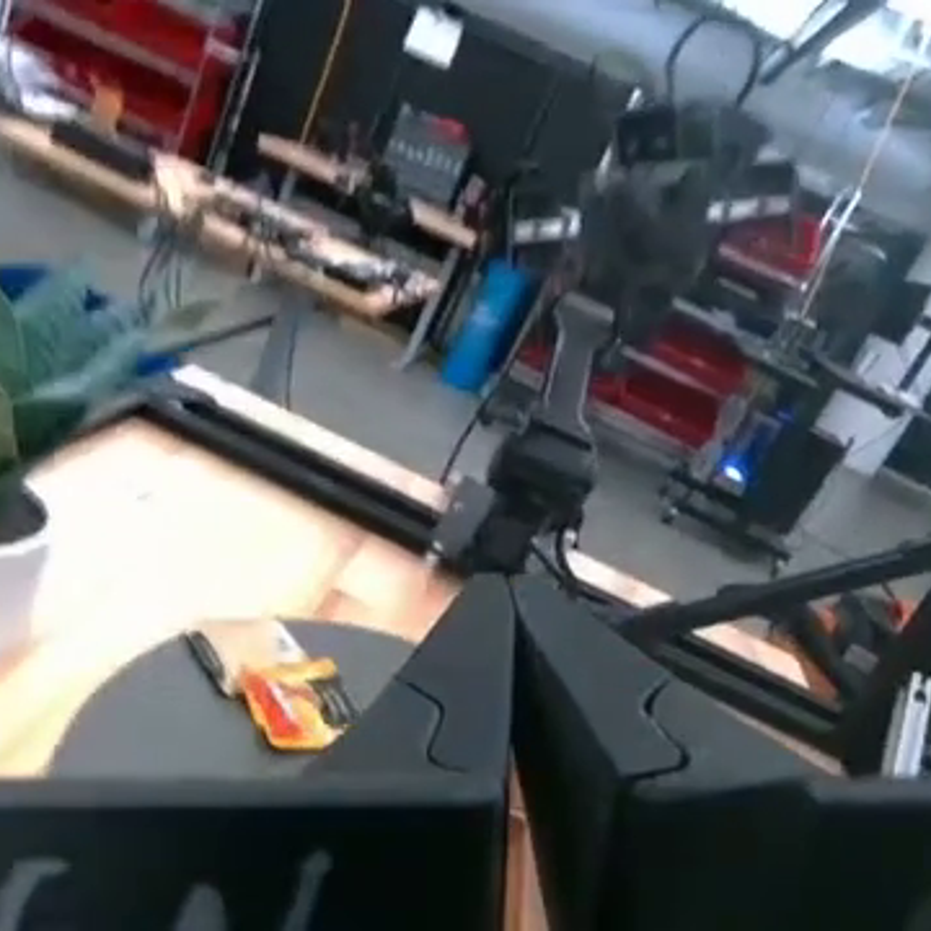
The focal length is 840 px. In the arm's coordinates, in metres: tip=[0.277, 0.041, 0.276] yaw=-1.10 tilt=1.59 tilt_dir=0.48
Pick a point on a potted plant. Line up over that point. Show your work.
Potted plant: at (9, 363)
Where the gripper would land: below the picture
Offset right in the picture ~ -0.178 m
Offset up in the picture ~ 0.283 m
Picture right, in the arm's axes = (cos(yaw), sin(yaw)) = (cos(-1.10), sin(-1.10)) = (0.454, -0.891)
Picture up, in the arm's axes = (-sin(yaw), cos(yaw)) = (0.891, 0.454)
Move = offset right * picture right + offset up * picture up = -0.178 * (0.454, -0.891) + 0.283 * (0.891, 0.454) = (0.171, 0.287) m
Goal = tip + move = (0.277, 0.041) + (0.171, 0.287) = (0.448, 0.328) m
Distance to move = sqrt(0.171**2 + 0.287**2) = 0.334 m
Lined up before moving (within 0.02 m)? 0.334 >= 0.02, so no
